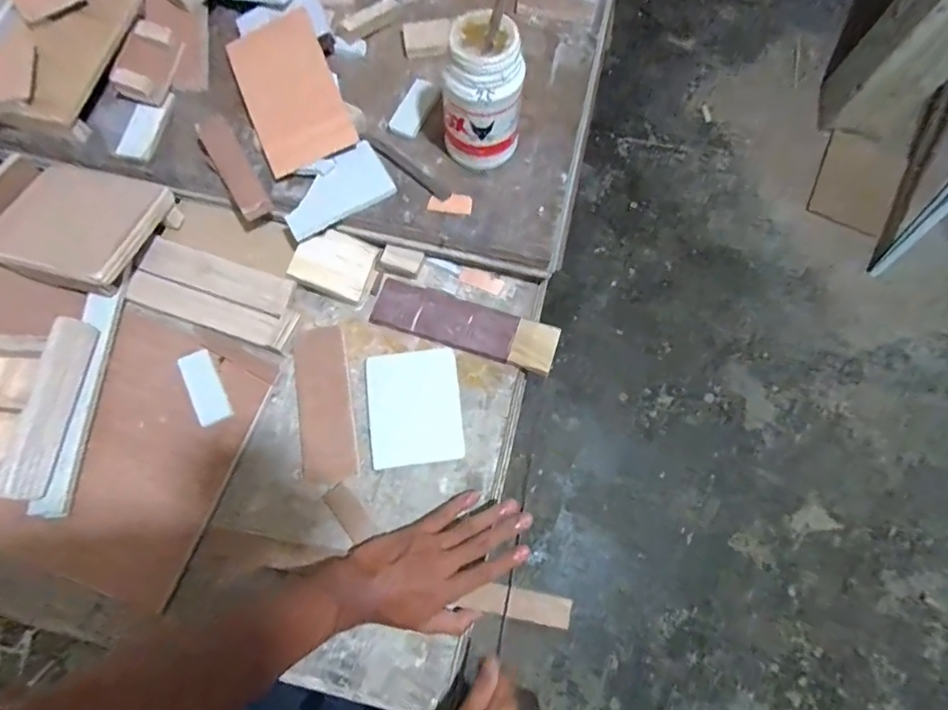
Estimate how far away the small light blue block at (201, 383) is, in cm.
51.9
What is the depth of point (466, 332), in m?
0.54
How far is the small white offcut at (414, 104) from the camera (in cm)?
57.6
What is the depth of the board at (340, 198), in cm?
54.2
